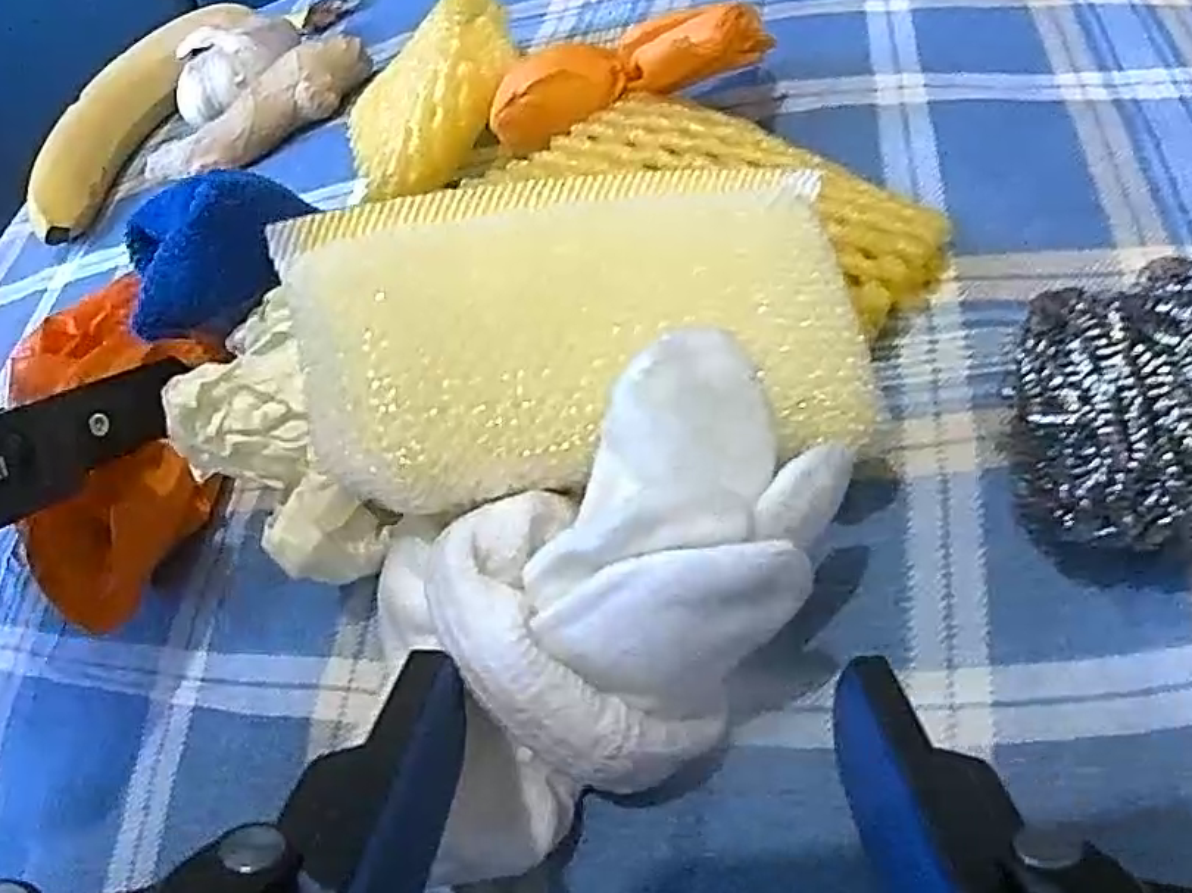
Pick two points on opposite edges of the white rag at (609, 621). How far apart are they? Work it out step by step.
Physical size ≈ 4.4 cm
Edges: (520, 495), (703, 752)
Apparent size = √((703 - 520)² + (752 - 495)²) = 315 px
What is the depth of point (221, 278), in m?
0.170
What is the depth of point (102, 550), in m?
0.165
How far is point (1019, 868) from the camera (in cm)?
7.2
